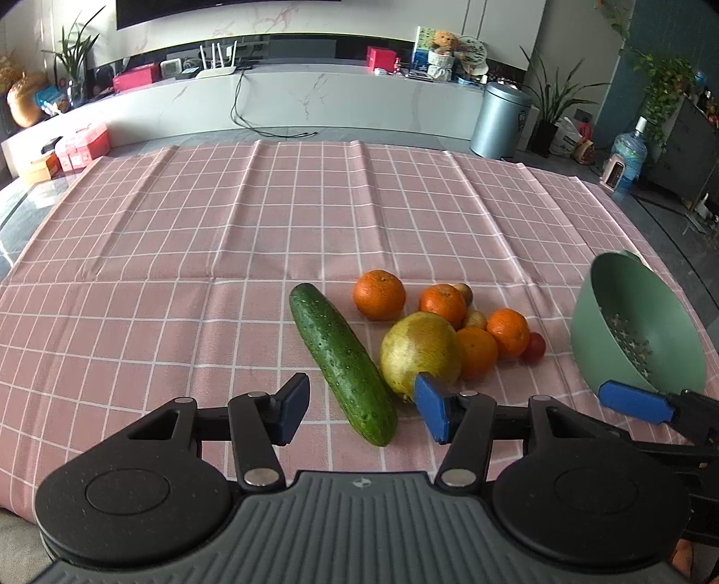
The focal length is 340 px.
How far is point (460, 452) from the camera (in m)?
0.068
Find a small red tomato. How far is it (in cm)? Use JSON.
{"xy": [533, 353], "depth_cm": 28.7}
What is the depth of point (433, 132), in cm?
166.2
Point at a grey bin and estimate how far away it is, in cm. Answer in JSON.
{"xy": [505, 106], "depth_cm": 132.6}
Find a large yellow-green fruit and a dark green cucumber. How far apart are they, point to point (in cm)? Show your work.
Large yellow-green fruit: at (423, 341), depth ~ 23.3 cm
Dark green cucumber: at (350, 372), depth ~ 24.0 cm
Offset in the image plane ~ 5.6 cm
Depth offset = 24.0 - 23.3 = 0.7 cm
Distance = sqrt(offset in the image plane**2 + depth offset**2) = sqrt(5.6**2 + 0.7**2) = 5.6 cm
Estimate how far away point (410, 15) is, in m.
1.311
